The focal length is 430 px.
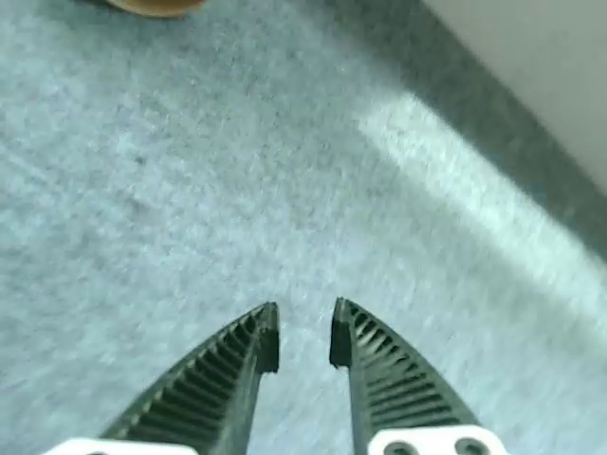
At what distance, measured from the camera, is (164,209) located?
0.207m

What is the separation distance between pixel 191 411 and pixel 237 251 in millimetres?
142

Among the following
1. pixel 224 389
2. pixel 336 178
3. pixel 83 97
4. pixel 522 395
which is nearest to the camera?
pixel 224 389

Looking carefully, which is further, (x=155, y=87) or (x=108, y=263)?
(x=155, y=87)

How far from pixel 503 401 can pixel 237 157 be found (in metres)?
0.252

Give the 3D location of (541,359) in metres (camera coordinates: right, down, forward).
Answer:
(0.180, 0.104, 0.341)

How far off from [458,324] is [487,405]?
0.196ft

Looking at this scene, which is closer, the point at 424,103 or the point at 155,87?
the point at 155,87

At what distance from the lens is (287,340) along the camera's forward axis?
226 millimetres

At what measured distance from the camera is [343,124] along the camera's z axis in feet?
0.917

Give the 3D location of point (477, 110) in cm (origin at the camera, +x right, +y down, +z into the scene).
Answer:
(13.7, -9.9, 35.9)

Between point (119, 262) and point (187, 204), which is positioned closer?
point (119, 262)

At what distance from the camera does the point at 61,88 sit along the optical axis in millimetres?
197

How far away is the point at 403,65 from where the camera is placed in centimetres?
32.1

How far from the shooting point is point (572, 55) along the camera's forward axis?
37.9 cm

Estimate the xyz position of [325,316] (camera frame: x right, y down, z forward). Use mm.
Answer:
(7, 50, 241)

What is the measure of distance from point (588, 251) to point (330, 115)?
304 mm

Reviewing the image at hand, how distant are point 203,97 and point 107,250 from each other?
0.319 feet

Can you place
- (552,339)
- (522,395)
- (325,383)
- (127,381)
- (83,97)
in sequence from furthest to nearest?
(552,339) > (522,395) > (325,383) > (83,97) > (127,381)

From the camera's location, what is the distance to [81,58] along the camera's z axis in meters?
0.205

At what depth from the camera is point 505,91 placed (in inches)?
15.23

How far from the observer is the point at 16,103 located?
0.609 feet

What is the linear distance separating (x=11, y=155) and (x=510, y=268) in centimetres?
33.2
